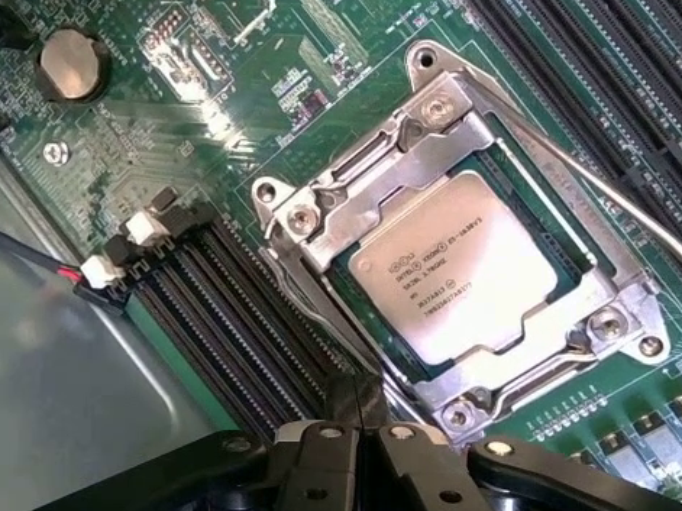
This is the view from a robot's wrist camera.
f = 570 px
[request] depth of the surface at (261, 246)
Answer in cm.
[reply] The surface at (261, 246) sits about 16.6 cm away.
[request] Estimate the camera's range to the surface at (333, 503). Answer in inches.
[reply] About 3.4 in.
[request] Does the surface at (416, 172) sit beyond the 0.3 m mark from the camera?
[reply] Nope.
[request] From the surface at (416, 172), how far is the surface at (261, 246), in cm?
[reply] approx 5.0 cm
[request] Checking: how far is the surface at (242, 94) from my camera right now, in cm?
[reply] The surface at (242, 94) sits about 15.8 cm away.
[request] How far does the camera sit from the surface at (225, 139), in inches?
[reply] Looks like 6.4 in.
